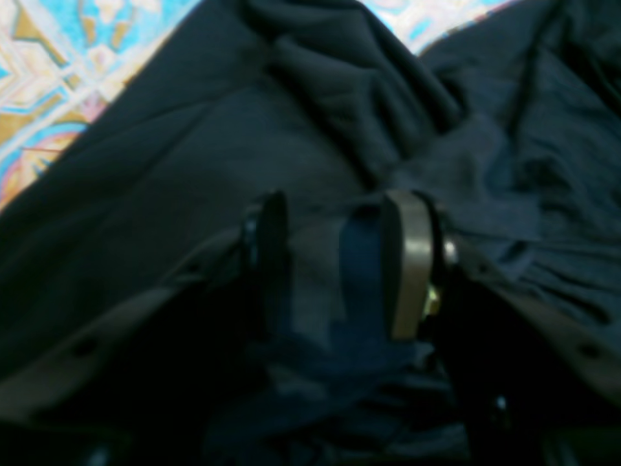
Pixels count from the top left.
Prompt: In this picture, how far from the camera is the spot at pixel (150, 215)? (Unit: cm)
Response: 15.4 cm.

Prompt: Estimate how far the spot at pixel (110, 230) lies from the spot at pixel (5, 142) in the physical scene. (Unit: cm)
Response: 8.2 cm.

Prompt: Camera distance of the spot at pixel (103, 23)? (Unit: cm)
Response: 18.7 cm.

